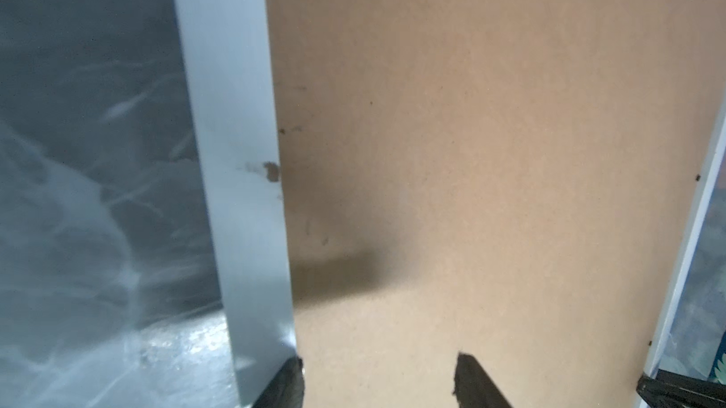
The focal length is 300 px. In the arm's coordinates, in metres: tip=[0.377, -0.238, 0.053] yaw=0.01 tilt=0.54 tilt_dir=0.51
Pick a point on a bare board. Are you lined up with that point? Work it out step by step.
Bare board: at (482, 140)
Going straight down, the gripper lands at: (353, 334)
Error right in the image: about 0.052 m
Error up in the image: about 0.067 m
Image right, in the arm's axes = (cos(yaw), sin(yaw)) = (cos(0.01), sin(0.01)) = (1.000, 0.010)
Image up, in the arm's axes = (-sin(yaw), cos(yaw)) = (-0.010, 1.000)
Move = error right * image right + error up * image up = 0.052 * (1.000, 0.010) + 0.067 * (-0.010, 1.000) = (0.051, 0.068) m
Goal = tip + move = (0.377, -0.238) + (0.051, 0.068) = (0.428, -0.170) m
Length of the move = sqrt(0.051^2 + 0.068^2) = 0.085 m
Lined up (within 0.02 m)? 0.085 >= 0.02, so no
